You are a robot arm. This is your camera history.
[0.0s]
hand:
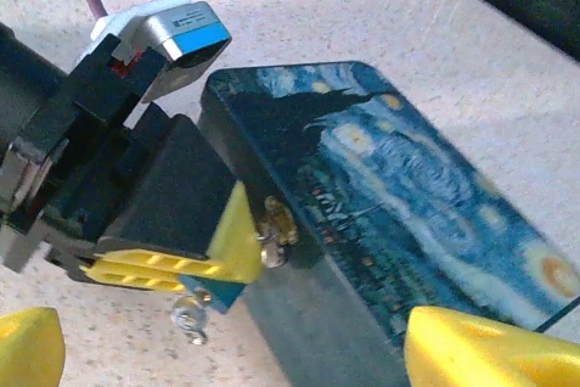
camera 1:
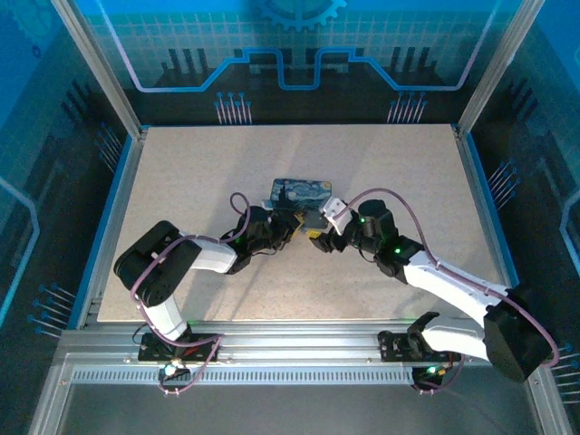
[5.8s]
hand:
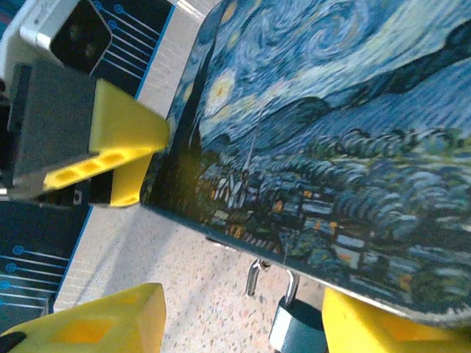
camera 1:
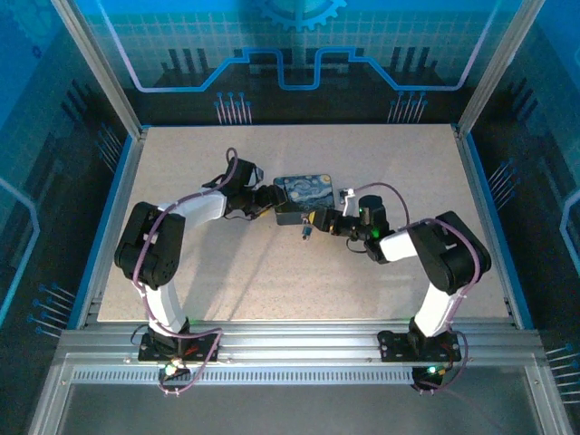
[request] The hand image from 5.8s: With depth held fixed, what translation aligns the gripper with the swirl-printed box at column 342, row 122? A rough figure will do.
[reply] Right by 2 centimetres, up by 5 centimetres
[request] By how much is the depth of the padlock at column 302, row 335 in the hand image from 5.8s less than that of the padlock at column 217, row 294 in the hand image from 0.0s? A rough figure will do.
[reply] 6 centimetres
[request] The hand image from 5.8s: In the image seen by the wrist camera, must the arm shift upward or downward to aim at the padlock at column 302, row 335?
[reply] Down
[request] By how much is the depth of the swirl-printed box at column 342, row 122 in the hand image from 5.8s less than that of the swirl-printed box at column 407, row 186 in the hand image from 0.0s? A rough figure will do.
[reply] 15 centimetres
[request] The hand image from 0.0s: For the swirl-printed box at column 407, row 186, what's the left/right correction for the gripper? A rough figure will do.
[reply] Right by 9 centimetres
